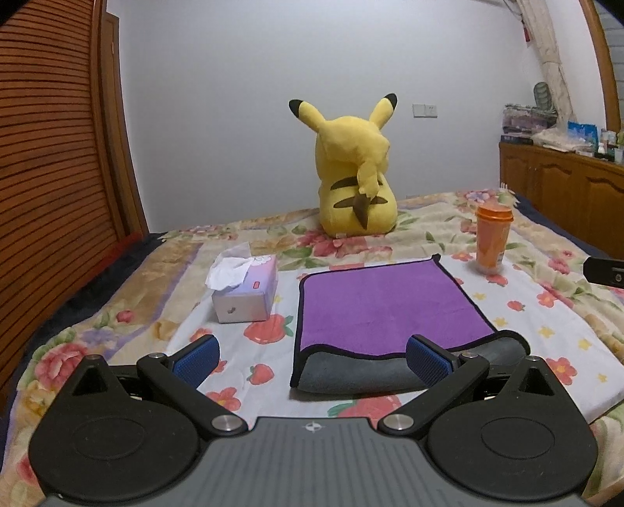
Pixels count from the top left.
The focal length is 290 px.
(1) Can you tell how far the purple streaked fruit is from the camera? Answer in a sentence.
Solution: I don't see the purple streaked fruit anywhere in the frame.
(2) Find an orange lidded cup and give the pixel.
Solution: <492, 238>
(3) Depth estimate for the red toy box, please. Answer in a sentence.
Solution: This image doesn't seem to have a red toy box in it.
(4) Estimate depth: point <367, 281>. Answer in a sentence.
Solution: Point <367, 281> appears at a camera distance of 54.7 centimeters.
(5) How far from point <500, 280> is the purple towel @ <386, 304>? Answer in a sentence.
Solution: Taking depth into account, the purple towel @ <386, 304> and point <500, 280> are 25.2 centimeters apart.
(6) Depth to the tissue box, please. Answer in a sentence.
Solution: From the lens, the tissue box is about 45.3 centimeters away.
